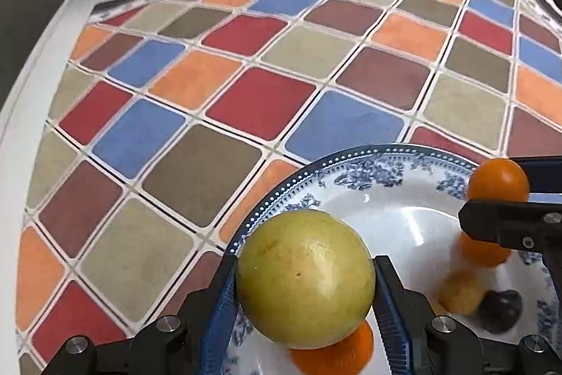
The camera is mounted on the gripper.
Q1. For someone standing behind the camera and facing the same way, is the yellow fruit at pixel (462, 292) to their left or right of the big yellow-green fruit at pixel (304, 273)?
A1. right

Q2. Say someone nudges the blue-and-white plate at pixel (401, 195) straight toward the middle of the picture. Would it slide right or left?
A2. left

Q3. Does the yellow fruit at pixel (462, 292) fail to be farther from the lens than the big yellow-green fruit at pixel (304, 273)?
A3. no

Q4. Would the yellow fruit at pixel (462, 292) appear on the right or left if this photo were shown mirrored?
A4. left

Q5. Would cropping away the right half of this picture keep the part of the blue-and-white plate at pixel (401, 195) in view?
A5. no

